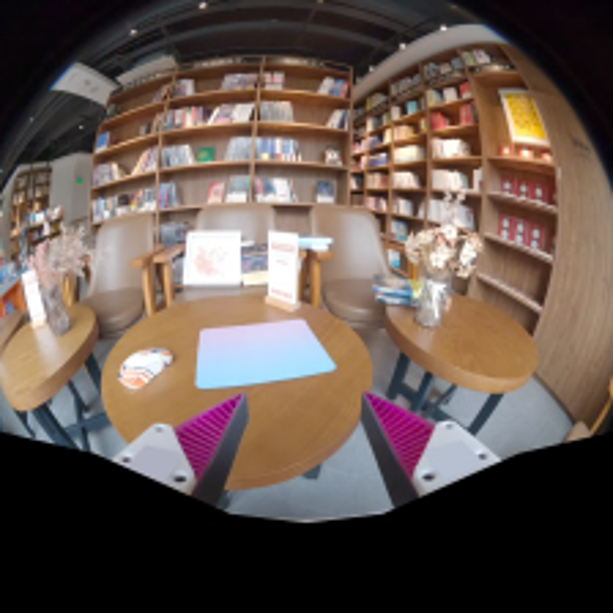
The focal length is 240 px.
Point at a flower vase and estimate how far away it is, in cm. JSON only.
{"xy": [433, 280], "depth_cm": 56.5}
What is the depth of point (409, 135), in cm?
218.6
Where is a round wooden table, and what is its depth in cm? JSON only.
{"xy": [307, 417], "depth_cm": 33.2}
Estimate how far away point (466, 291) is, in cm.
184.2
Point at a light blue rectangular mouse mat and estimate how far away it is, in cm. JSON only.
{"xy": [266, 351], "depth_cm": 47.7}
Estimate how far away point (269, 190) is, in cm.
185.1
